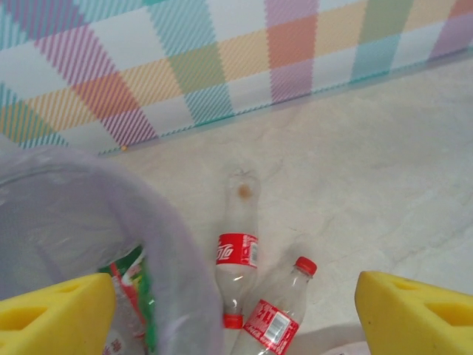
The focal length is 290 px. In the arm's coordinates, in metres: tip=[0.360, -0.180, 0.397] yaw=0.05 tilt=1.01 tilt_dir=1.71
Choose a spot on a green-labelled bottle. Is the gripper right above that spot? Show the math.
Green-labelled bottle: at (131, 292)
Where the gripper would land: (267, 337)
Gap right in the image ≈ -0.156 m
Gap up in the image ≈ 0.046 m
Image right, in the arm's axes = (cos(yaw), sin(yaw)) = (cos(0.05), sin(0.05)) = (0.999, 0.050)
Image up, in the arm's axes = (-sin(yaw), cos(yaw)) = (-0.050, 0.999)
Move = gap right × image right + gap up × image up = -0.156 × (0.999, 0.050) + 0.046 × (-0.050, 0.999) = (-0.158, 0.038) m
Goal = tip + move = (0.360, -0.180) + (-0.158, 0.038) = (0.202, -0.142) m
Distance to move = √((-0.158)² + 0.038²) = 0.163 m
Lined up (within 0.02 m)? 0.163 ≥ 0.02, so no
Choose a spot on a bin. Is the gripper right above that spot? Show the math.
Bin: at (66, 214)
Where the gripper would land: (267, 337)
Gap right in the image ≈ -0.207 m
Gap up in the image ≈ 0.113 m
Image right, in the arm's axes = (cos(yaw), sin(yaw)) = (cos(0.05), sin(0.05)) = (0.999, 0.050)
Image up, in the arm's axes = (-sin(yaw), cos(yaw)) = (-0.050, 0.999)
Move = gap right × image right + gap up × image up = -0.207 × (0.999, 0.050) + 0.113 × (-0.050, 0.999) = (-0.212, 0.103) m
Goal = tip + move = (0.360, -0.180) + (-0.212, 0.103) = (0.148, -0.077) m
Distance to move = √((-0.212)² + 0.103²) = 0.236 m
Lined up (within 0.02 m)? 0.236 ≥ 0.02, so no
